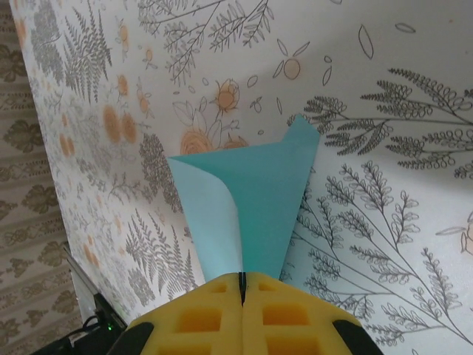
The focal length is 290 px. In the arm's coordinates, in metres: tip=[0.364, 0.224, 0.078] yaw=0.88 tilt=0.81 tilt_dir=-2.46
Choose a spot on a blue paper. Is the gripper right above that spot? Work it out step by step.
Blue paper: at (268, 173)
Where the gripper would land: (340, 222)
Offset right in the picture ≈ -0.019 m
Offset up in the picture ≈ 0.027 m
Picture right, in the arm's axes = (cos(yaw), sin(yaw)) = (cos(0.88), sin(0.88)) = (0.637, 0.771)
Picture up, in the arm's axes = (-sin(yaw), cos(yaw)) = (-0.771, 0.637)
Move = offset right * picture right + offset up * picture up = -0.019 * (0.637, 0.771) + 0.027 * (-0.771, 0.637) = (-0.033, 0.003) m
New position = tip + move = (0.364, 0.224) + (-0.033, 0.003) = (0.331, 0.227) m
Distance to move = sqrt((-0.033)^2 + 0.003^2) = 0.033 m
Lined up (within 0.02 m)? 0.033 >= 0.02, so no
